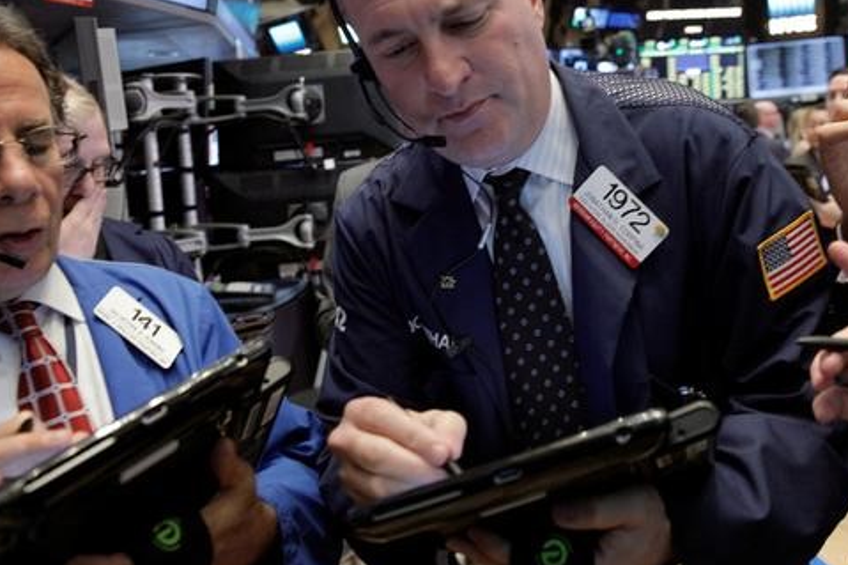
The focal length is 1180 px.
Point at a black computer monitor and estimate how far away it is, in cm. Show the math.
Position in the image: (298, 137)
Edge pixels: (215, 92), (399, 139)
Apparent size = sqrt((399 - 215)^2 + (139 - 92)^2) = 190 px
Actual size ≈ 32.1 cm
Distance from the camera = focal length * actual size / apparent size = 1180 * 32.1 / 190 = 199.4 cm
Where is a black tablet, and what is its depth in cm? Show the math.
Position in the image: (544, 472)
Edge pixels: (353, 532), (717, 422)
Apparent size = sqrt((717 - 353)^2 + (532 - 422)^2) = 380 px
Actual size ≈ 25.2 cm
Distance from the camera = focal length * actual size / apparent size = 1180 * 25.2 / 380 = 78.3 cm
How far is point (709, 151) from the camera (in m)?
1.00
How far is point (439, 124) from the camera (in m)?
0.99
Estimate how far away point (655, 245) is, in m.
0.97
